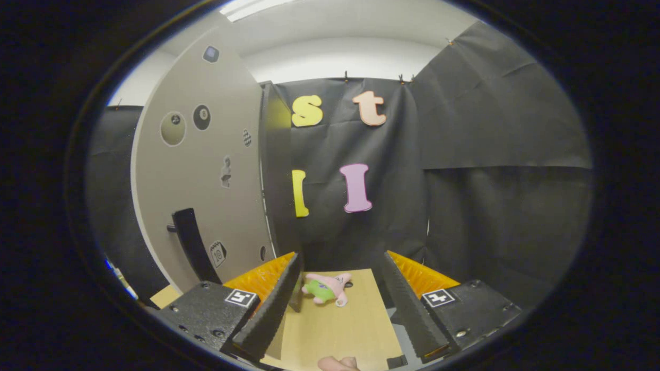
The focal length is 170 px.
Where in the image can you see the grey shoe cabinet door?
(200, 175)

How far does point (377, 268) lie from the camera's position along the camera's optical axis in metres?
1.051

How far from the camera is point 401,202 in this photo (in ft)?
3.379

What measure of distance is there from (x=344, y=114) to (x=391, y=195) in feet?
2.190

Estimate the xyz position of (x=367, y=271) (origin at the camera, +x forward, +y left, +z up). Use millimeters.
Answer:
(878, -216, -569)

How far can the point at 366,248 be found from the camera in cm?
104.8

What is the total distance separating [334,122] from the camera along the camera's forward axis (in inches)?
40.80

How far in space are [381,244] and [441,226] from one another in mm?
413

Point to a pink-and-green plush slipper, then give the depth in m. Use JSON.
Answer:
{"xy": [327, 288], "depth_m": 0.605}

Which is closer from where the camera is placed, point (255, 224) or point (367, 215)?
point (255, 224)

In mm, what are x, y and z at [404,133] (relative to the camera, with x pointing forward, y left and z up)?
(1022, -479, 399)

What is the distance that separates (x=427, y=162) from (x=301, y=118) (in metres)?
0.862

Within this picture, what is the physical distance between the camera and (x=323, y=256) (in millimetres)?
1057

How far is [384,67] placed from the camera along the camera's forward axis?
1024mm

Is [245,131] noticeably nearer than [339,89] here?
Yes

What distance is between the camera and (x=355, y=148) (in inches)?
40.79

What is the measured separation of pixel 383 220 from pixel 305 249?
0.556 metres

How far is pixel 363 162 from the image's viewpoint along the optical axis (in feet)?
3.358

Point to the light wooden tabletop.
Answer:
(338, 329)

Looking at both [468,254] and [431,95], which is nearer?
[468,254]
